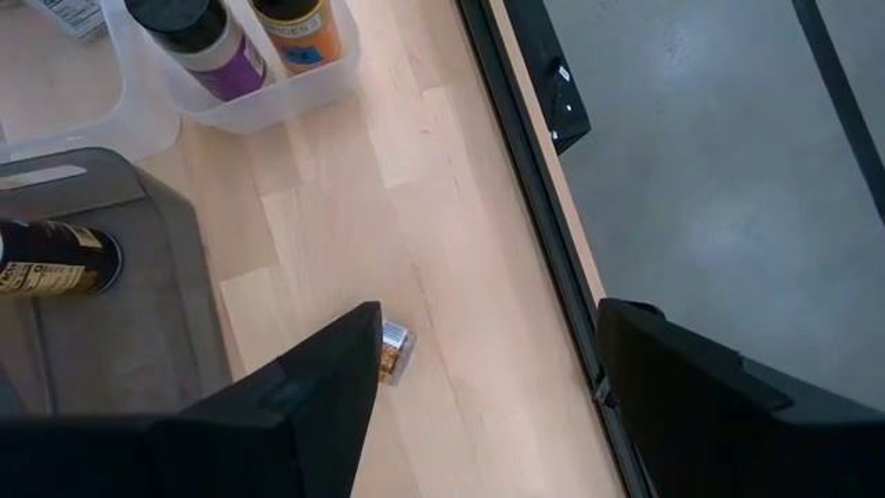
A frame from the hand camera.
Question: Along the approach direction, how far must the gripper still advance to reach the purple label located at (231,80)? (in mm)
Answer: Still 219 millimeters.

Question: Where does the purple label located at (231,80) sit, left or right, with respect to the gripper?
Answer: Left, judging by the image.

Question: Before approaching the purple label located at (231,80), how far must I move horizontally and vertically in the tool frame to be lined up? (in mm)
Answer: The gripper should go 148 millimeters left and 56 millimeters up.

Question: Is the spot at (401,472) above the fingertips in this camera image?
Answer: No.

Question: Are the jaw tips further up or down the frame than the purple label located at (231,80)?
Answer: In the frame, the jaw tips appear further down.

